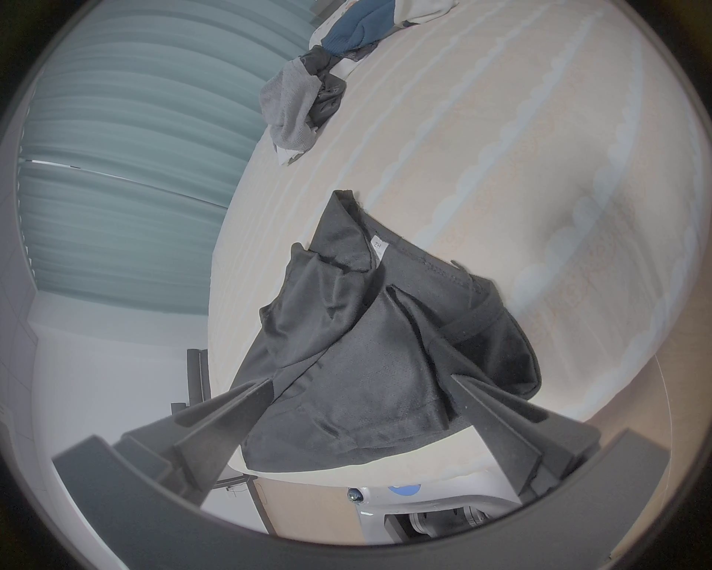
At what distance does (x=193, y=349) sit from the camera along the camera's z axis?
1781 mm

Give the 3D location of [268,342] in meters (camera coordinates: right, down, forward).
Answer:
(-0.119, 0.077, 0.242)

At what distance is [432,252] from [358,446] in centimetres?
16.5

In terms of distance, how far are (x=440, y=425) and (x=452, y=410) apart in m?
0.013

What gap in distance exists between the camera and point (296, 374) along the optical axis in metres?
0.217

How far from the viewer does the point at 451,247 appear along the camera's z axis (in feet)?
0.402

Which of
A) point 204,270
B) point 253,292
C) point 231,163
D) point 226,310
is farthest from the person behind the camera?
point 204,270

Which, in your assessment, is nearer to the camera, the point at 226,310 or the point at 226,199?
the point at 226,310

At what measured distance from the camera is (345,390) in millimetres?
152

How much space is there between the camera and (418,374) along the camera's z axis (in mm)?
113

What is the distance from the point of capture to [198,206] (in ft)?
3.977

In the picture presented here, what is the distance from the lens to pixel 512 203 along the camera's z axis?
9.5 centimetres

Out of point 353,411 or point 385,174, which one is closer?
point 353,411

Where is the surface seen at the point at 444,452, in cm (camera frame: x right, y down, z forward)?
(6.2, 11.7, 10.0)

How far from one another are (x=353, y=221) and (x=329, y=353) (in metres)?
0.129

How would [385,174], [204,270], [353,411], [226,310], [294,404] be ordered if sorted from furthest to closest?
[204,270]
[226,310]
[294,404]
[385,174]
[353,411]

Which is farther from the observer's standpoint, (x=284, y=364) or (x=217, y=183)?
(x=217, y=183)

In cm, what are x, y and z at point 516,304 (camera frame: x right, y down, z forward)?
(9.1, 1.1, 8.9)

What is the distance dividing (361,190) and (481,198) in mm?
124

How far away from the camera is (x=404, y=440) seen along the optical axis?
107 millimetres

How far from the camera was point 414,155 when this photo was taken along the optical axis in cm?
15.3

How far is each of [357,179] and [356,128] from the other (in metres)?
0.101

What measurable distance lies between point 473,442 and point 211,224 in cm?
195.1
